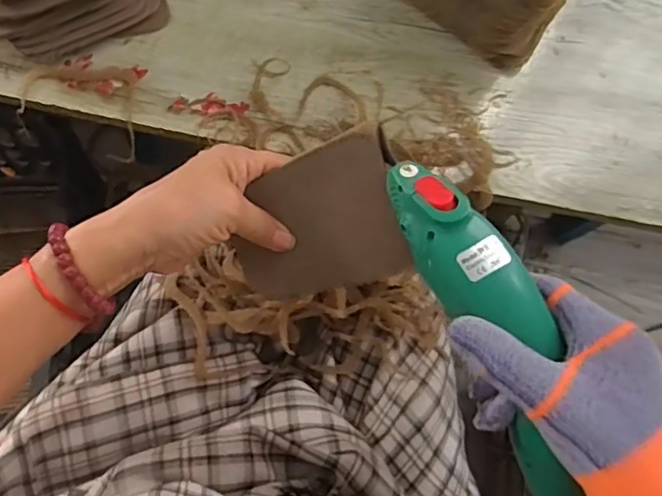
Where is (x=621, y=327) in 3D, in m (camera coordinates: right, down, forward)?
(0.134, 0.035, 0.302)

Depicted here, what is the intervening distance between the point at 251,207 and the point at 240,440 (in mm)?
150

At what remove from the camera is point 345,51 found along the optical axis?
1.689 feet

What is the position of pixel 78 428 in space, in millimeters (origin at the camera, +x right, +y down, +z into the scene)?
(-173, 122, 397)

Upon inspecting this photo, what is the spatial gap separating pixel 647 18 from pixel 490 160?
232 millimetres

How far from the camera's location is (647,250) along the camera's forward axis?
107.6 centimetres

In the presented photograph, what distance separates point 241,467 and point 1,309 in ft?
0.580

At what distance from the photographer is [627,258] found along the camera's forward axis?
107.6cm

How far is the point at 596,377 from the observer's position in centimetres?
29.1

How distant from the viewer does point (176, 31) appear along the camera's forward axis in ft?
1.628

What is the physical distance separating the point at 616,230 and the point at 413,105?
694 mm

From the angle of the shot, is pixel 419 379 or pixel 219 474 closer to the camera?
pixel 219 474

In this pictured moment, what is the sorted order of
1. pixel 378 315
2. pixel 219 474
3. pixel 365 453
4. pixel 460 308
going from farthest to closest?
pixel 378 315 > pixel 365 453 > pixel 219 474 > pixel 460 308

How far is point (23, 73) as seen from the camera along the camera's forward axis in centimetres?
46.5

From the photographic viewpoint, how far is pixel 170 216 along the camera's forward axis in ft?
1.039

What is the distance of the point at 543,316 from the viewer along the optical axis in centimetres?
31.8

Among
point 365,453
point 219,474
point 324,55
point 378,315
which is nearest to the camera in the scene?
point 219,474

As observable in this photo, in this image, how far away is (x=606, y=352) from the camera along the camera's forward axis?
0.296 m

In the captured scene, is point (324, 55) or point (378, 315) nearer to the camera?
point (378, 315)

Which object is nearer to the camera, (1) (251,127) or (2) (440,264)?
(2) (440,264)

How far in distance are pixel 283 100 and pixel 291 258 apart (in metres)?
0.171

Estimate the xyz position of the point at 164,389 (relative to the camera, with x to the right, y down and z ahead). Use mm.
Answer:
(-119, 98, 413)

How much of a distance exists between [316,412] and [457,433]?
0.417ft
